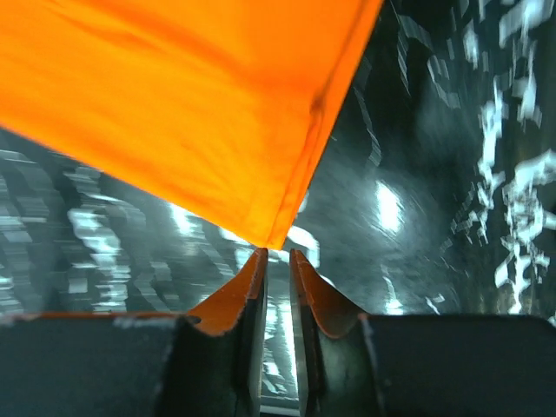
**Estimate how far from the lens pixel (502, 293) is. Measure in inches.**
9 in

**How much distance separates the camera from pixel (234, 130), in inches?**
8 in

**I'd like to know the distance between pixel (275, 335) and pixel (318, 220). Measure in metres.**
0.12 m

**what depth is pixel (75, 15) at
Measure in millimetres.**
205 mm

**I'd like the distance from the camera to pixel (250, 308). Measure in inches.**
3 in

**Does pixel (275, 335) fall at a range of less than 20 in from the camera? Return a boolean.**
true

